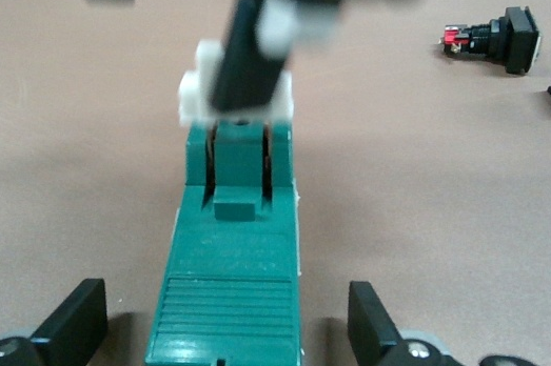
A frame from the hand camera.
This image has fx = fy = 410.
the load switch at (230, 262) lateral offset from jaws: 0.1 in right
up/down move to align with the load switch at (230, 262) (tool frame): 1.2 in up
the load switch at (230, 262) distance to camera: 5.1 in
